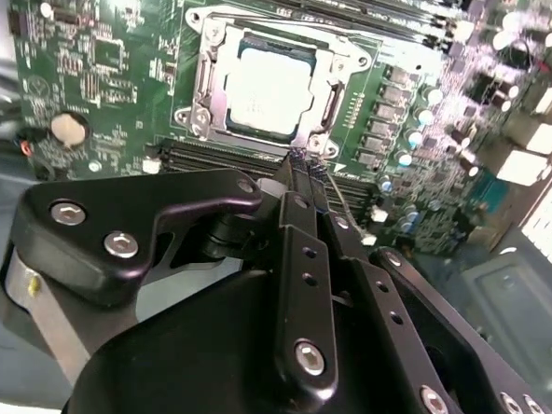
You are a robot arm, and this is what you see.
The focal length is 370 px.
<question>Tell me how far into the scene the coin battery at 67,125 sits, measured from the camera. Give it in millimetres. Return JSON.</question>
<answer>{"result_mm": 218}</answer>
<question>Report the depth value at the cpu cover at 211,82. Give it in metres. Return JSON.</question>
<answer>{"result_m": 0.205}</answer>
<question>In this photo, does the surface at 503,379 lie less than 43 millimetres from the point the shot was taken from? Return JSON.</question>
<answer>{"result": false}</answer>
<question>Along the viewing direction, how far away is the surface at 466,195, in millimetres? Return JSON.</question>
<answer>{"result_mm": 251}</answer>
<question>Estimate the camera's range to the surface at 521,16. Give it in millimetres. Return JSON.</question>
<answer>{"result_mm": 193}</answer>
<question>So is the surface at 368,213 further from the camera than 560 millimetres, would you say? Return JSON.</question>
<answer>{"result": false}</answer>
